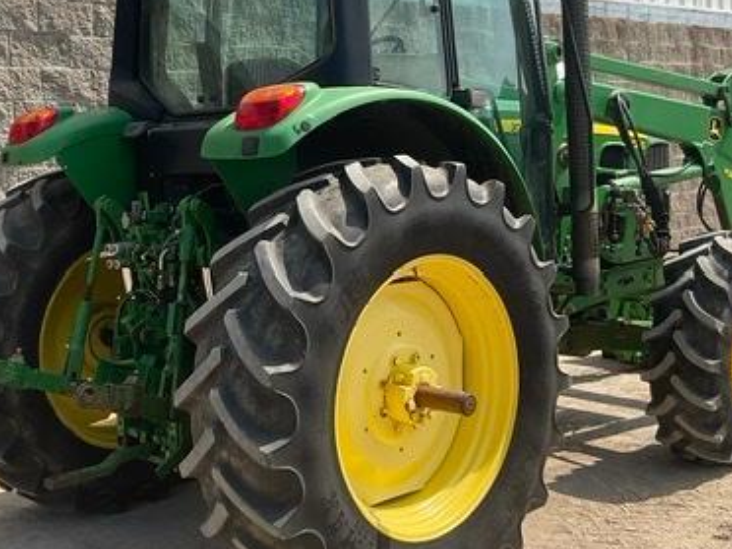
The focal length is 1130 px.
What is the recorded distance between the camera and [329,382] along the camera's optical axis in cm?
319

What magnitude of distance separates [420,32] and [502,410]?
1.35m

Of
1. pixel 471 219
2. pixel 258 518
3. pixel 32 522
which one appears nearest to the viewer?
pixel 258 518

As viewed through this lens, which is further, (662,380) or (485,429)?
(662,380)

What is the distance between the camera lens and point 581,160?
15.3 feet

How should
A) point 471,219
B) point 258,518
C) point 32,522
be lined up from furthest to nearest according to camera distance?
point 32,522
point 471,219
point 258,518

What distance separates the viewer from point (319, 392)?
315 cm

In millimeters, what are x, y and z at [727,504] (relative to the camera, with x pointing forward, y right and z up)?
(4758, 1467, -940)

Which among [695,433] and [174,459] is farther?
[695,433]

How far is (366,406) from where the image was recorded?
3616 mm

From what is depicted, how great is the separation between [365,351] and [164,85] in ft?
4.76

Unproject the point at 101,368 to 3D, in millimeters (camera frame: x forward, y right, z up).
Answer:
(3920, -930, -332)

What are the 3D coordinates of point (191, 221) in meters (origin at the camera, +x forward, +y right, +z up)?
(3.75, -0.58, 0.18)

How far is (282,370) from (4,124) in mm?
3395

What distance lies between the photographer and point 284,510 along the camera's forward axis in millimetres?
3098

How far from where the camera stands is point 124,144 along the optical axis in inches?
165

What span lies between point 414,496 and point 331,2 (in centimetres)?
164

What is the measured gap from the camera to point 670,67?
11.0 meters

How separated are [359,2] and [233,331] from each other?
1236 mm

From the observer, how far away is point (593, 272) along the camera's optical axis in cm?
485

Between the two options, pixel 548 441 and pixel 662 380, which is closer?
pixel 548 441

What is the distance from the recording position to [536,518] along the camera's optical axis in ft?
15.1

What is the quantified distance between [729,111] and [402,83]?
3.15 m
